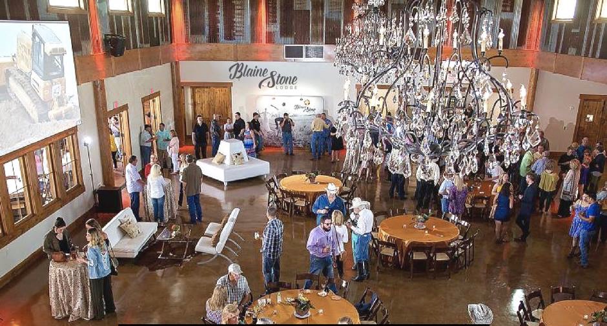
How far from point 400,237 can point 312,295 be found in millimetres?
2468

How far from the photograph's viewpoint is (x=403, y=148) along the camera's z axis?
4785 mm

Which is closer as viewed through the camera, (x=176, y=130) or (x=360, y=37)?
(x=360, y=37)

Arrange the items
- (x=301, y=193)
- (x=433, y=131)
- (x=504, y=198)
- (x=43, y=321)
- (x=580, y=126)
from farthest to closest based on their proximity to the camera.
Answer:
1. (x=580, y=126)
2. (x=301, y=193)
3. (x=504, y=198)
4. (x=43, y=321)
5. (x=433, y=131)

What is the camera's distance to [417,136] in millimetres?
4910

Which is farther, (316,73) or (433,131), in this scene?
(316,73)

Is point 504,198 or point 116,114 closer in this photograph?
point 504,198

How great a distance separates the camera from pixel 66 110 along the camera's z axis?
30.5 feet

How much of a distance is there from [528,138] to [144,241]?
6.39 meters

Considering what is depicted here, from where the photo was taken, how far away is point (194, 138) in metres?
14.4

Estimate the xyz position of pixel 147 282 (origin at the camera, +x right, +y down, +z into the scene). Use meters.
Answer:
(-2.46, 1.89, 7.66)

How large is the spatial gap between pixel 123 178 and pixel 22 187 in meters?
4.63

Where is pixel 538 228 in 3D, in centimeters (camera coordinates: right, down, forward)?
(486, 134, 1004)

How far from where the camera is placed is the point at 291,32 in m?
16.2

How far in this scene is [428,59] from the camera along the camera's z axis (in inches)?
205

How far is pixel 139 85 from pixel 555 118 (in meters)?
12.8

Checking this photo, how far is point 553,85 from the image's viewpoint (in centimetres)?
1544

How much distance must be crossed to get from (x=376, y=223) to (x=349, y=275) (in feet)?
6.15

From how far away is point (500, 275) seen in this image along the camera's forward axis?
802cm

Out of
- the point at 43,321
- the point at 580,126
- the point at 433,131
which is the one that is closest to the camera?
the point at 433,131

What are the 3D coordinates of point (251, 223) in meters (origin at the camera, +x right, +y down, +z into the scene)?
(-1.08, 1.26, 10.08)

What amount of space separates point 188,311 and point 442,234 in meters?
4.19

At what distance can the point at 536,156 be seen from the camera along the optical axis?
436 inches
